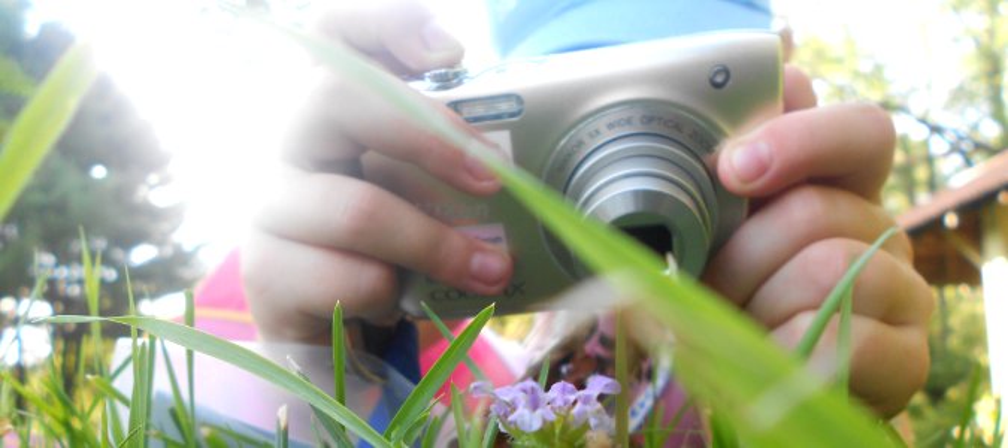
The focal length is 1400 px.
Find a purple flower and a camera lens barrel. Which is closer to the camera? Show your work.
Purple flower: at (548, 405), depth ≈ 21.8 cm
Camera lens barrel: at (647, 181), depth ≈ 28.6 cm
Compare the depths: 21.8 < 28.6
Closer to the camera: purple flower
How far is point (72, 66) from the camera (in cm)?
16.1
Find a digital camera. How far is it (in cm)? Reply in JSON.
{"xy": [601, 154], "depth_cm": 30.7}
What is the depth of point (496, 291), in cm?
33.5
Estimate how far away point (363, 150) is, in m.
0.347
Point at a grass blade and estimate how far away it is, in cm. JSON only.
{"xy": [339, 365], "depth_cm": 21.9}
